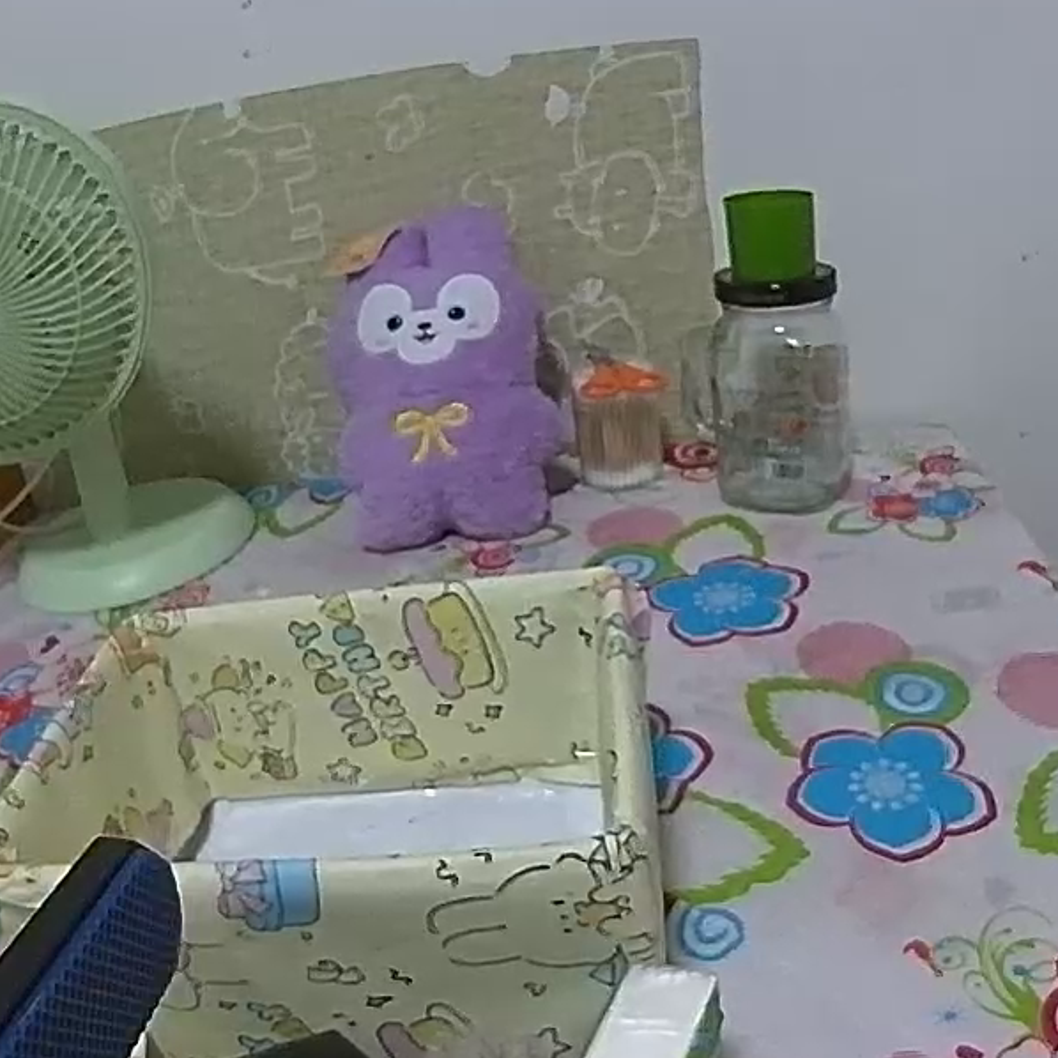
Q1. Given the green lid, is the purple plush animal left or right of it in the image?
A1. left

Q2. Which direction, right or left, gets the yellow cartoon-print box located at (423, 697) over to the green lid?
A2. right

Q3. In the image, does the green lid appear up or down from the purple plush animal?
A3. up

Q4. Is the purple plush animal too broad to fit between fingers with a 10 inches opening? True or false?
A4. False

